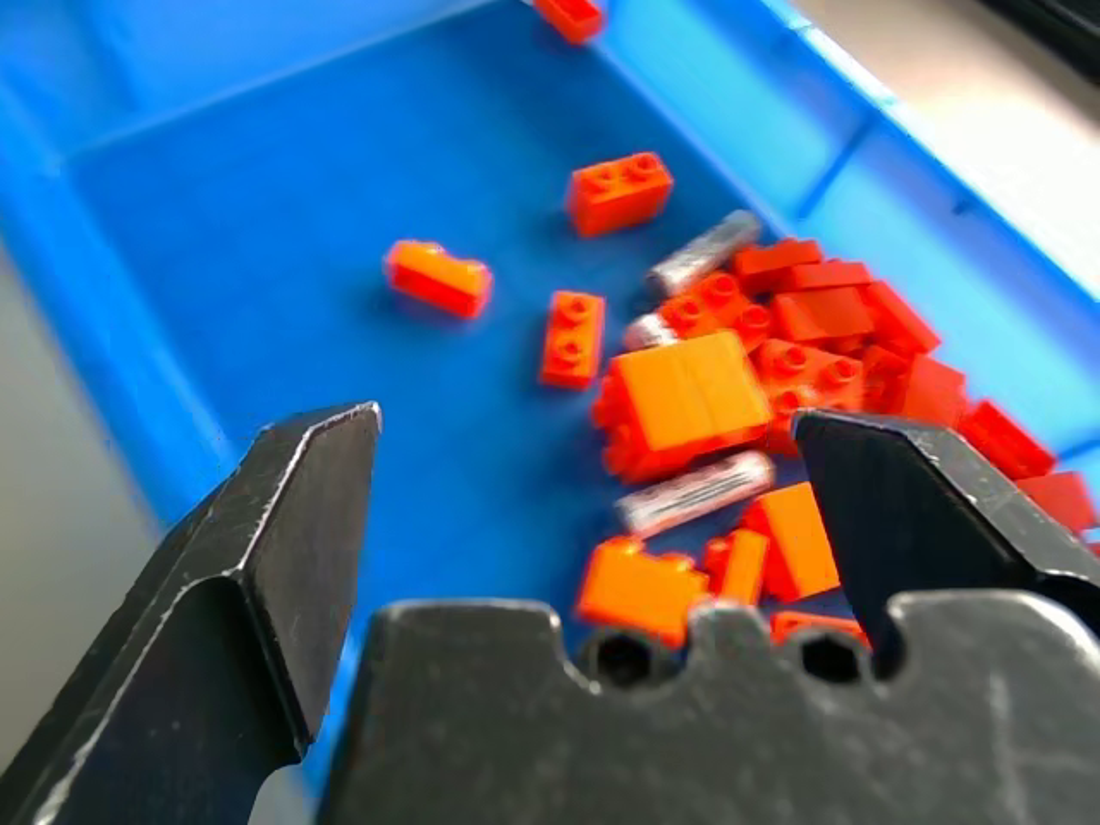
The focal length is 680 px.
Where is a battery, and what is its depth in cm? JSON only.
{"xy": [659, 507], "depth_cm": 18.0}
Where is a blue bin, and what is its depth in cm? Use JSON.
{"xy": [215, 164], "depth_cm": 22.3}
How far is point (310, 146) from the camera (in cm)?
23.0
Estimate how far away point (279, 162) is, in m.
0.23
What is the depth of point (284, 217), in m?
0.22
